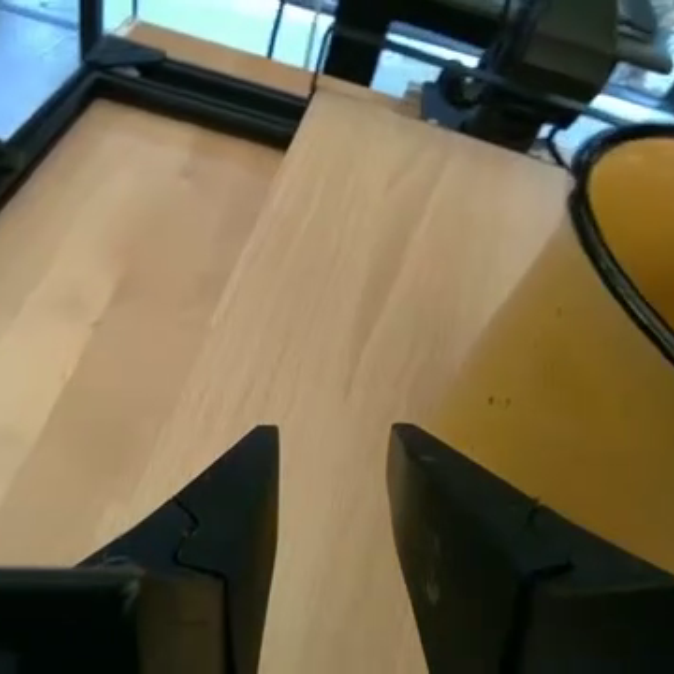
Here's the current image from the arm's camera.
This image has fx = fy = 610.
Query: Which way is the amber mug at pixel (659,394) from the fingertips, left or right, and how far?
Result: Looks like 1.9in right.
